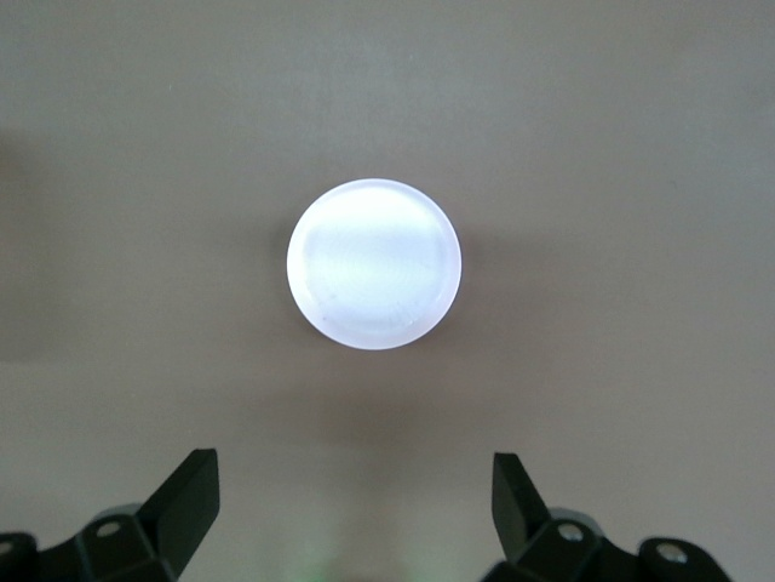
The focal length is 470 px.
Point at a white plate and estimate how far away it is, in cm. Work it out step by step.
Pixel: (375, 249)
Edge pixels: (313, 203), (434, 324)
Size in the image = sqrt((434 - 313)^2 + (324 - 203)^2) = 171 px
True size ≈ 18.4 cm
Depth = focal length * true size / size in the image = 470 * 18.4 / 171 = 50.6 cm
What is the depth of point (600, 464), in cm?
59.3
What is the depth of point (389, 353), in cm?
54.6
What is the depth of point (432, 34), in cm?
45.5
